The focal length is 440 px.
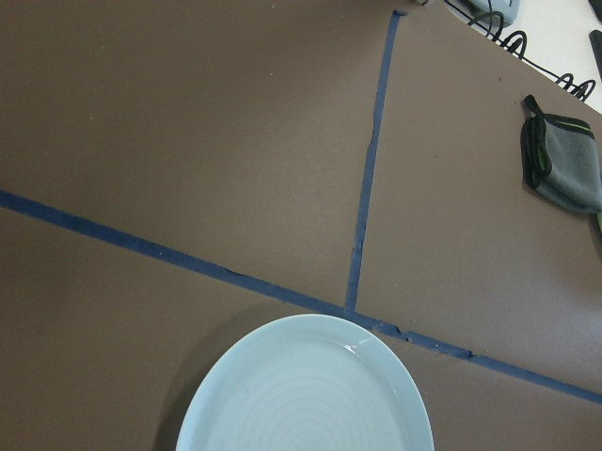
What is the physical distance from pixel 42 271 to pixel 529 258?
443 millimetres

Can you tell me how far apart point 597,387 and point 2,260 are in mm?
538

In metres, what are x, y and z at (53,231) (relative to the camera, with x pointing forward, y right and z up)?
(0.271, -0.154, -0.002)

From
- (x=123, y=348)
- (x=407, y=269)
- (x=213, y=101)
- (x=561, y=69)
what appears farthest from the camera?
(x=561, y=69)

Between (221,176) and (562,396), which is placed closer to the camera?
(221,176)

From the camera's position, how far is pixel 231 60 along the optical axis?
1.212 ft

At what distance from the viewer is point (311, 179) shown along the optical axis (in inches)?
14.53

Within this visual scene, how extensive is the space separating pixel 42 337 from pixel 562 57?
0.94 meters

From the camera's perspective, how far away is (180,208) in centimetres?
31.1

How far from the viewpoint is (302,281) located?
336 millimetres

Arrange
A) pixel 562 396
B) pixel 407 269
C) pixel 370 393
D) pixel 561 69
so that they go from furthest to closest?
1. pixel 561 69
2. pixel 562 396
3. pixel 407 269
4. pixel 370 393

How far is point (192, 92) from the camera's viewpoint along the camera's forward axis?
0.34 meters

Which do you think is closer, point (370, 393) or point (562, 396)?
point (370, 393)

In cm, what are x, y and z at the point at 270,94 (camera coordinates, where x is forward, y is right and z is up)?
(37.7, -2.7, 11.5)

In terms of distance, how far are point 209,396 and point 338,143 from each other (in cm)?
23.6

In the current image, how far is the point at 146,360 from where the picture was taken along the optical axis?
0.895 feet

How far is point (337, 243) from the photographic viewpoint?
0.36m

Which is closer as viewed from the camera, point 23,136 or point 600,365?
point 23,136

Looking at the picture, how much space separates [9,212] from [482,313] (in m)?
0.38

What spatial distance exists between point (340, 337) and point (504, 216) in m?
0.25

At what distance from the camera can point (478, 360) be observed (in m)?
0.39

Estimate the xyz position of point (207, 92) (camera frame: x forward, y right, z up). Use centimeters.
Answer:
(35.0, -7.5, 10.8)

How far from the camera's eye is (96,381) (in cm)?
25.8
